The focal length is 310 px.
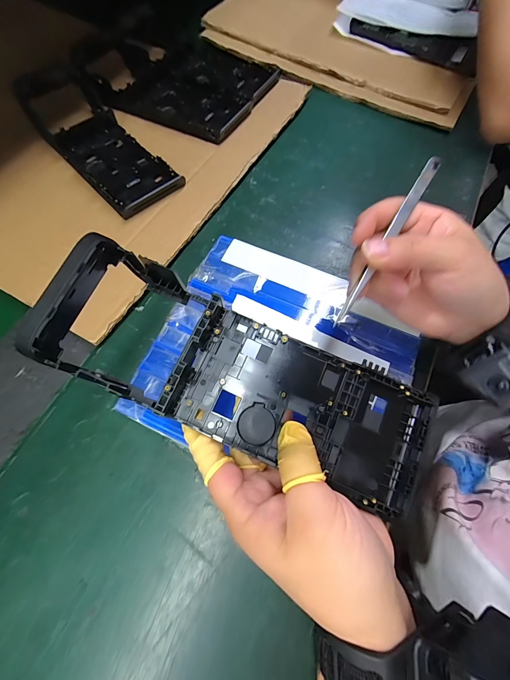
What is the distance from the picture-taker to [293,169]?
14.34 inches

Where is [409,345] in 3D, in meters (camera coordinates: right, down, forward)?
(0.132, 0.005, 0.265)

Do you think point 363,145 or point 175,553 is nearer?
point 175,553

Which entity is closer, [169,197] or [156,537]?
[156,537]

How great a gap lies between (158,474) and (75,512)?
0.059 metres

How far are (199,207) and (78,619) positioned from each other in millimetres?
344

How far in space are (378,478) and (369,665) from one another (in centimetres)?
7.7

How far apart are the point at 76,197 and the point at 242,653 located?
0.418 meters

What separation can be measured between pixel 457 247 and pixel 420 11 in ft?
1.625

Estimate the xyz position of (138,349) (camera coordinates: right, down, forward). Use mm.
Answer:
(-100, 8, 266)

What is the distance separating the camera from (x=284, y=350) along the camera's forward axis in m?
0.191

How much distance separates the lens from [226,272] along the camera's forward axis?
29.2cm

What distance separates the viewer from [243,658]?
18.5 cm

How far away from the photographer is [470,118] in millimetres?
393

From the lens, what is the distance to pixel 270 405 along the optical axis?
0.602 feet

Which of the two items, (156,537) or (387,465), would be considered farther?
(156,537)

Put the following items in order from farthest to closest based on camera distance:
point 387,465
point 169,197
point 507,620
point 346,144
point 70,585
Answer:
point 346,144 → point 169,197 → point 70,585 → point 387,465 → point 507,620

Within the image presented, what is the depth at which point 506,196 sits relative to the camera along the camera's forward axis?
54.1 centimetres

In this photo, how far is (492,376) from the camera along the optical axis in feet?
0.633

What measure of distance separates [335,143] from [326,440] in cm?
37.4

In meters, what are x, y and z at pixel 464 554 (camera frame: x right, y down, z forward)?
(0.121, 0.125, 0.179)

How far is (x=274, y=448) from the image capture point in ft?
0.580

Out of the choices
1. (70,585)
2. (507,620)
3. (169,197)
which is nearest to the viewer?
(507,620)
